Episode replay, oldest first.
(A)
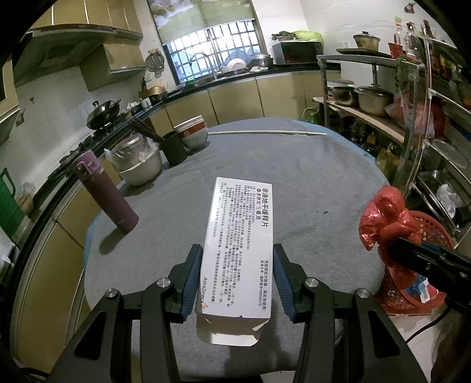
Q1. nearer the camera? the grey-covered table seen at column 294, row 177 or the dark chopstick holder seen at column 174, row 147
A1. grey-covered table

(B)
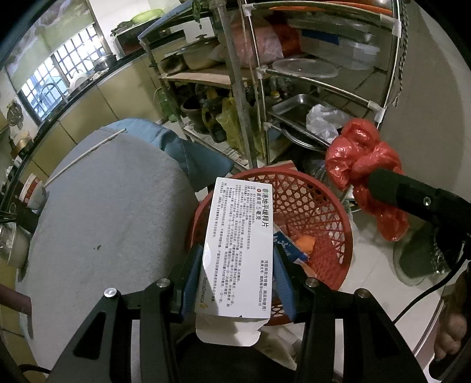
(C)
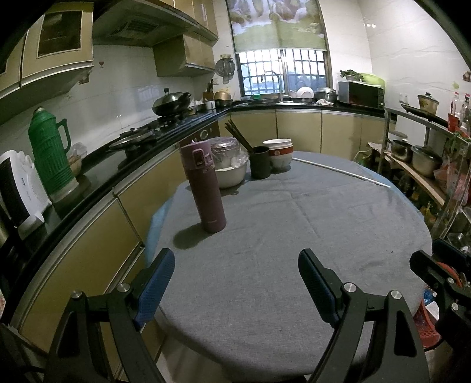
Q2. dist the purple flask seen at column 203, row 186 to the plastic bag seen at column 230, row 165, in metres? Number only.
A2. 0.209

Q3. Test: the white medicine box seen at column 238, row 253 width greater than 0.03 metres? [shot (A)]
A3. yes

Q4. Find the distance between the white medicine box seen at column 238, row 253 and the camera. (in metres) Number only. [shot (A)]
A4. 0.111

